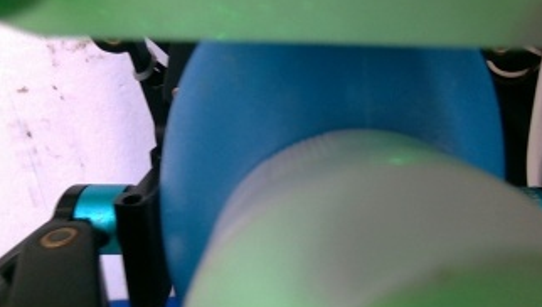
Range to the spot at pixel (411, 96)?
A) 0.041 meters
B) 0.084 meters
B)

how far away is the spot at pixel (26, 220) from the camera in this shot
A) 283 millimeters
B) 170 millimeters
A)

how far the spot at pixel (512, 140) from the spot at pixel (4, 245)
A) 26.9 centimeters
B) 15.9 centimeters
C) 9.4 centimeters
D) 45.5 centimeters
D)

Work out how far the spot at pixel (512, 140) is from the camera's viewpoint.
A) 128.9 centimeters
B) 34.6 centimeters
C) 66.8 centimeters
B)

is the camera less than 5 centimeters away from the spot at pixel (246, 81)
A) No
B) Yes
A)

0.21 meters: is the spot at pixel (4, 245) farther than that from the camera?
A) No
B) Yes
B)

